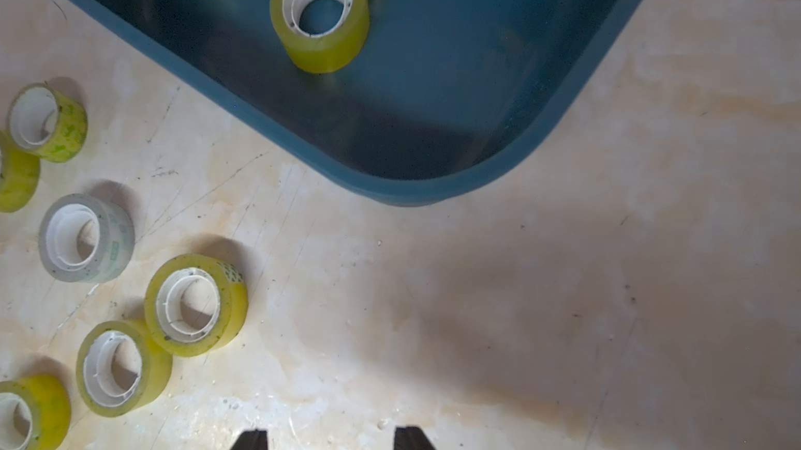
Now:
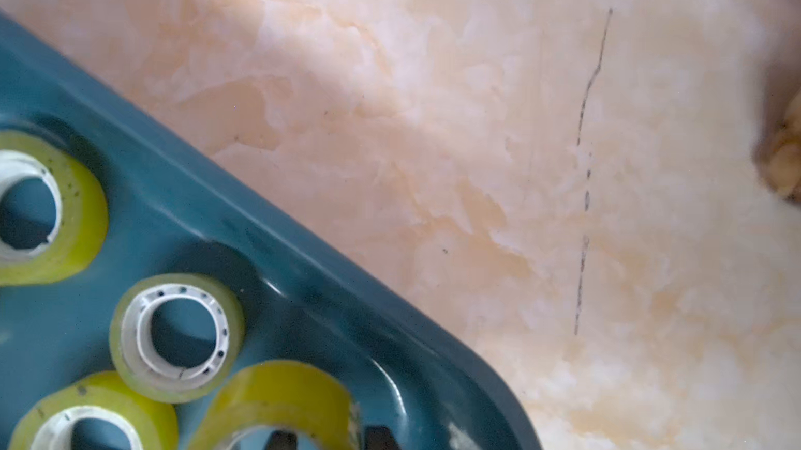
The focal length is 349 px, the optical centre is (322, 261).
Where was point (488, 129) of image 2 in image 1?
out of view
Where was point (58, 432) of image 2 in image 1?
[293, 6]
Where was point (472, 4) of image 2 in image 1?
out of view
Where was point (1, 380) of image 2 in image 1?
[252, 11]
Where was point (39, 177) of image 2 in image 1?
out of view
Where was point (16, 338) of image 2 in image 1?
out of view
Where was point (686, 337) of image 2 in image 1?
out of view
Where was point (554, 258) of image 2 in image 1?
out of view
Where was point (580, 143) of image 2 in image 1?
out of view
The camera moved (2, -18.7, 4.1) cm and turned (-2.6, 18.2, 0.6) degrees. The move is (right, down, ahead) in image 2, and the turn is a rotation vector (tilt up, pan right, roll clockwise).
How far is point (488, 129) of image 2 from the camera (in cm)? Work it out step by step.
Same point in image 1: out of view, so can't triangulate
Depth by eye ≈ 16.4 cm
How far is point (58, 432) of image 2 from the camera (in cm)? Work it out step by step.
Same point in image 1: (293, 6)
Lens distortion: small, but non-square pixels can throw off triangulation
Depth by eye ≈ 12.1 cm
